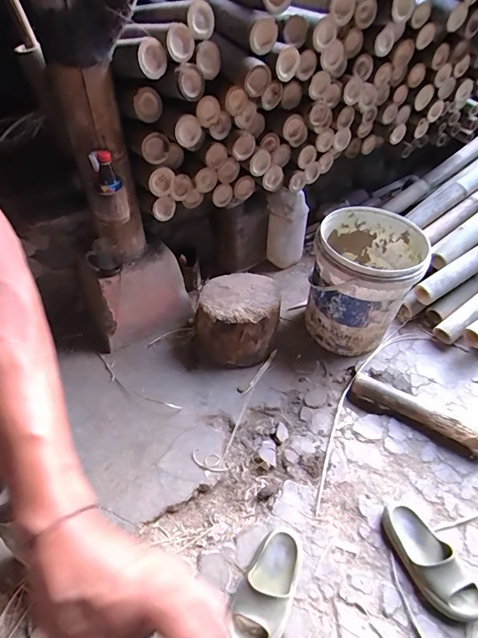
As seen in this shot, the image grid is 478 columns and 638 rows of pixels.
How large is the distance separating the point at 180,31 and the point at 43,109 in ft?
1.700

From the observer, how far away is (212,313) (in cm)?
112.2

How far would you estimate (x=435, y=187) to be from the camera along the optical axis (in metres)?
1.678

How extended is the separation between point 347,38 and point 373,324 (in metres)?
0.765

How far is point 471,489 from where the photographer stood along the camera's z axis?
98.1 cm

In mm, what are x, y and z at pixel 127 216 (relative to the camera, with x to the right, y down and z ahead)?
(-287, -264, 1010)

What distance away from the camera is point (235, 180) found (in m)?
1.159

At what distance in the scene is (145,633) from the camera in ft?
0.698

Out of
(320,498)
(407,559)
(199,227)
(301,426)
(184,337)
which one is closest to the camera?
(407,559)

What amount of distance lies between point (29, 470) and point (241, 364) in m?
0.986

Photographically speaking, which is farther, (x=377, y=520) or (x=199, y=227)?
(x=199, y=227)

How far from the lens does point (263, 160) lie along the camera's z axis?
3.610 feet

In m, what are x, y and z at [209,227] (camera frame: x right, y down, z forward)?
(-0.107, -0.337, 1.458)

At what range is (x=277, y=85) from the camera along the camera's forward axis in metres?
0.912

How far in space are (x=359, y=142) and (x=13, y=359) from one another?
1.478 m

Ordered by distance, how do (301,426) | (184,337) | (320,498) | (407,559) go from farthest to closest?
(184,337) → (301,426) → (320,498) → (407,559)

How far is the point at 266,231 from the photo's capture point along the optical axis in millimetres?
1457

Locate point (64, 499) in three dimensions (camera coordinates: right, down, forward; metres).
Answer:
(-0.109, 0.113, 0.245)

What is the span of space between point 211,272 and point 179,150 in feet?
1.563

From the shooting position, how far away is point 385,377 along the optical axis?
1.216 metres

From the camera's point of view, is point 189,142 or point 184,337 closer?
point 189,142

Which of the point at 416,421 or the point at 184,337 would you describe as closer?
the point at 416,421

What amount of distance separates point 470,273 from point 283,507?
970 millimetres
